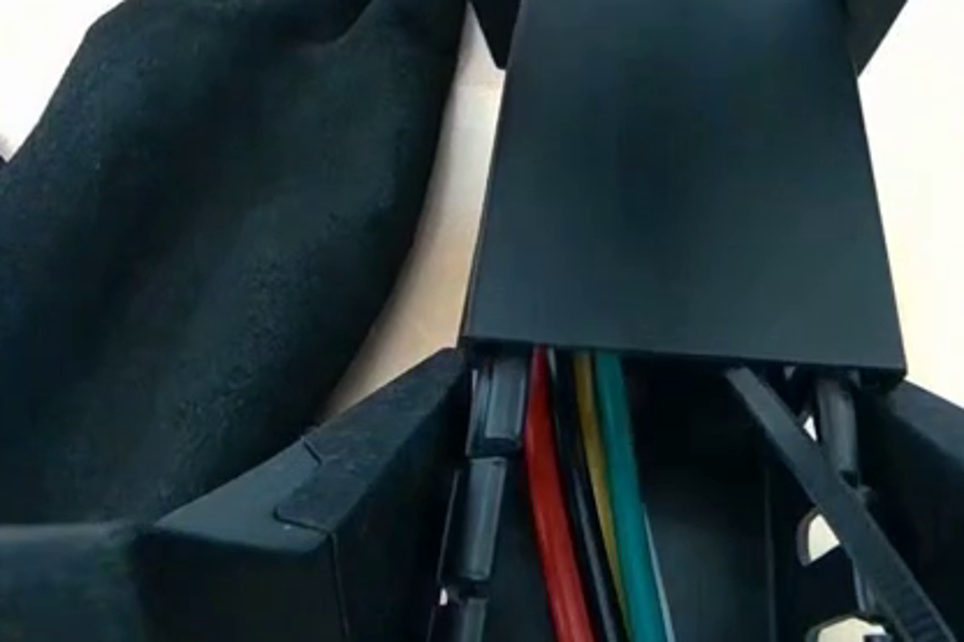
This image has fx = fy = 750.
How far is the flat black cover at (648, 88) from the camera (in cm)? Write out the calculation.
Physical size ≈ 5.1 cm
Endpoints: (507, 79), (860, 104)
Size in the image = sqrt((860 - 507)^2 + (104 - 79)^2) = 354 px
Depth = focal length * physical size / size in the image = 750 * 5.1 / 354 = 10.8 cm
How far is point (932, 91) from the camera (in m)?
0.18
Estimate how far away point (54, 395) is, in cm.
11.6
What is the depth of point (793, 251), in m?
0.09
